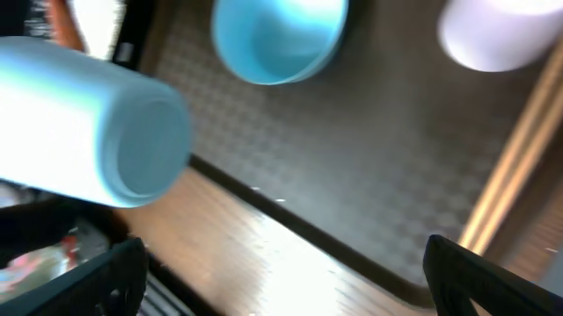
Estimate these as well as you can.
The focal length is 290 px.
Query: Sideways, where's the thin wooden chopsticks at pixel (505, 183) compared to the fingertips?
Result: 0.171 meters right
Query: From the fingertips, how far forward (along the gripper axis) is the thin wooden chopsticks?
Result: approx. 0.116 meters
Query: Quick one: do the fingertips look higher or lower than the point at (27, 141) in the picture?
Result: lower
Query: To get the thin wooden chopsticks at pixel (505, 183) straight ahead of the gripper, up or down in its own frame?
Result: down
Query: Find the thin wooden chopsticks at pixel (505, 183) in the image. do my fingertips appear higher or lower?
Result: lower
